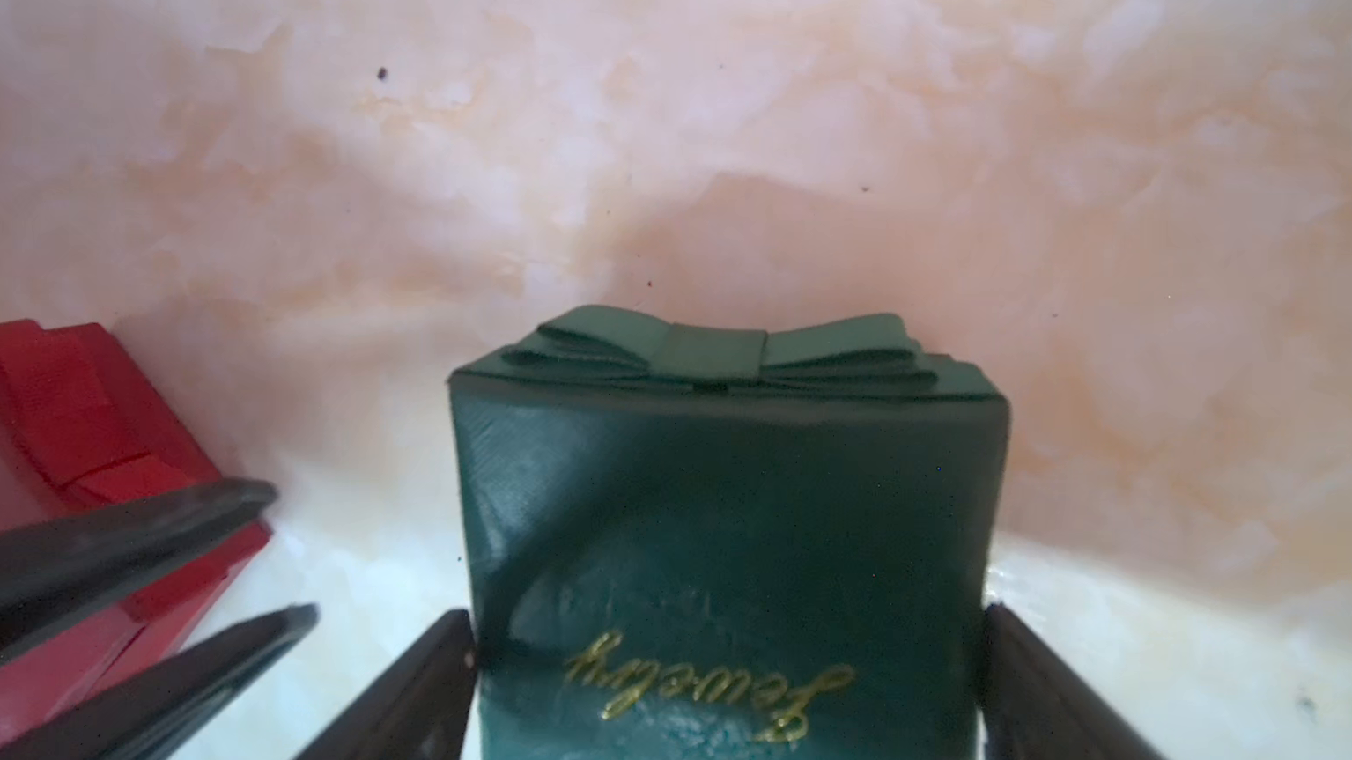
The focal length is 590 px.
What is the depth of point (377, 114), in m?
0.14
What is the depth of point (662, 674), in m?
0.09
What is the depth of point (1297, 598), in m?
0.11
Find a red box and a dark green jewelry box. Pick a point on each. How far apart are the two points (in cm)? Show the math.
Red box: pixel (26, 439), depth: about 13.7 cm
Dark green jewelry box: pixel (721, 511), depth: about 8.1 cm
Difference in the image plane: about 16.1 cm
Depth difference = 13.7 - 8.1 = 5.6 cm
Distance = sqrt(difference in the image plane^2 + depth difference^2) = sqrt(16.1^2 + 5.6^2) = 17.0 cm
